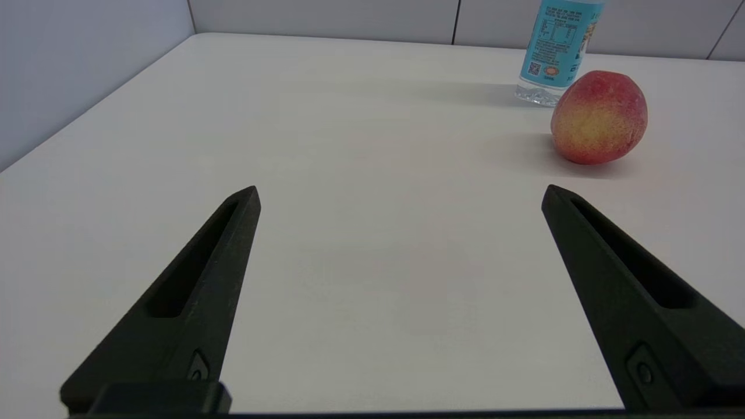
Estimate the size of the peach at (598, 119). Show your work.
Physical size ≈ 7.2 cm
Edges: (568, 89), (630, 151)
Size in the image = sqrt((630 - 568)^2 + (151 - 89)^2) = 88 px
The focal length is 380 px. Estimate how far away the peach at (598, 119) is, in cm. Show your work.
Depth = focal length * physical size / size in the image = 380 * 7.2 / 88 = 31.1 cm
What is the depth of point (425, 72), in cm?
49.0
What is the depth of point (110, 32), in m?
0.403
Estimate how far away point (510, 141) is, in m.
0.361
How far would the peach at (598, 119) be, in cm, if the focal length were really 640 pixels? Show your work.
Depth = focal length * physical size / size in the image = 640 * 7.2 / 88 = 52.4 cm
